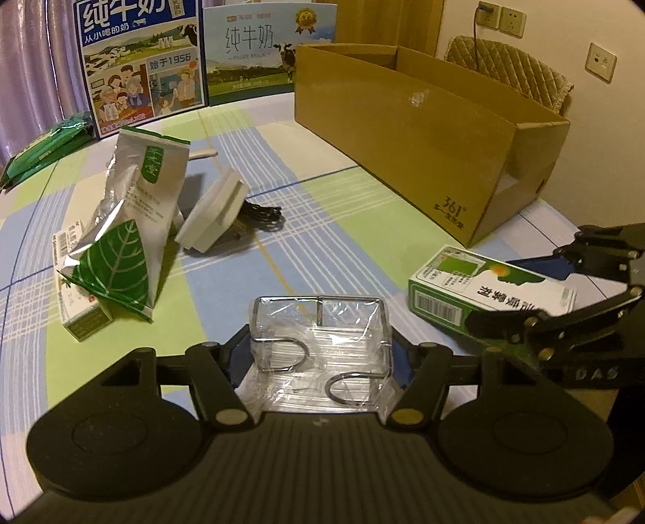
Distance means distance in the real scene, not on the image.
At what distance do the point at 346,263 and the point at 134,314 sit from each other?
0.176 m

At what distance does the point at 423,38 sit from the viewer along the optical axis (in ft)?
2.459

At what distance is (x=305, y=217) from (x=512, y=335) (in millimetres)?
206

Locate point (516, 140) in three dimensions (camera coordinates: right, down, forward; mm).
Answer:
(148, -89, 179)

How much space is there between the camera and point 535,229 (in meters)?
0.295

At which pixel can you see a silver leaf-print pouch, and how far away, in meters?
(128, 225), 0.191 meters

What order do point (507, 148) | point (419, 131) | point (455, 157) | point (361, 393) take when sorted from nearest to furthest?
point (361, 393)
point (507, 148)
point (455, 157)
point (419, 131)

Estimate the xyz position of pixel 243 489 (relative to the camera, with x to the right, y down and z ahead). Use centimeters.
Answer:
(-1.3, 4.0, 3.9)

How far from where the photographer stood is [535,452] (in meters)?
0.039

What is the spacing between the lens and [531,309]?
0.130 m

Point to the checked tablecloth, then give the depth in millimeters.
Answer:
(331, 210), 293 millimeters

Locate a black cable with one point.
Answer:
[264,215]

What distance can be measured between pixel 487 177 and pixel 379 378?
18.4 centimetres

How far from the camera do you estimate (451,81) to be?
1.252ft

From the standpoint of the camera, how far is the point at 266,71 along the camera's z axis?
1.621 feet

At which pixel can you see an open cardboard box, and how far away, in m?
[427, 132], 0.245 m

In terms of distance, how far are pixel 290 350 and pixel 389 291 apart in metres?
0.115

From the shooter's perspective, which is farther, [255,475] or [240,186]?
[240,186]

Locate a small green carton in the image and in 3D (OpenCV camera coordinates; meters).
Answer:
[85, 319], at (-0.172, 0.045, 0.167)

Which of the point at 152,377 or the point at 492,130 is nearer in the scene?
the point at 152,377

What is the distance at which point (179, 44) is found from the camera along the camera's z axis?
1.228 ft

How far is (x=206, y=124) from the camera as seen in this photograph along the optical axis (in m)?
0.432
